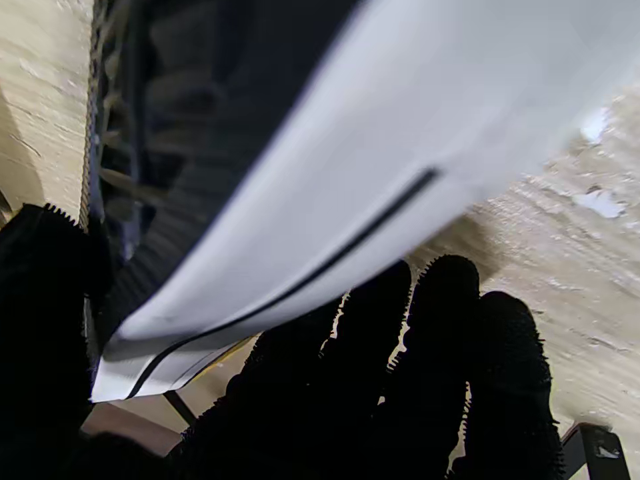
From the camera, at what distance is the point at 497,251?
116 millimetres

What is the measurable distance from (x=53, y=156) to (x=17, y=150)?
0.060 feet

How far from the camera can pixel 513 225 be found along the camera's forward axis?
0.109m

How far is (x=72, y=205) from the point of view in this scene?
150 mm

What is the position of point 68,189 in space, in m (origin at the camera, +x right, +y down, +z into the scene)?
(-0.106, -0.022, 0.144)

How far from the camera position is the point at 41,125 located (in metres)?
0.124

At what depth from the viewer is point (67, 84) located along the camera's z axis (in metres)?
0.111

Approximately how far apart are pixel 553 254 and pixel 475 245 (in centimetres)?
2.1

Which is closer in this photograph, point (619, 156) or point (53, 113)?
point (619, 156)

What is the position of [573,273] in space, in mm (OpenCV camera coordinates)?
(75, 10, 116)

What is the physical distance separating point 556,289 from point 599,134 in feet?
0.169

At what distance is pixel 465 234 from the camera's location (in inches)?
4.47

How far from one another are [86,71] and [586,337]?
18.5 cm

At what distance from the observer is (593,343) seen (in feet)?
0.437

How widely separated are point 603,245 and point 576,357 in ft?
0.178

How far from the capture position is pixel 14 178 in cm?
14.8

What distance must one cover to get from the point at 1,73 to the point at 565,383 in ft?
0.771

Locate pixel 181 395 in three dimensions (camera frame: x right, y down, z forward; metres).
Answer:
(-0.107, 0.120, 0.269)

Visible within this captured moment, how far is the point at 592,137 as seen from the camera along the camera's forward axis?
9.0cm

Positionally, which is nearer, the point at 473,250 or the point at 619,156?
the point at 619,156

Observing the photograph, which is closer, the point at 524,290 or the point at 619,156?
the point at 619,156
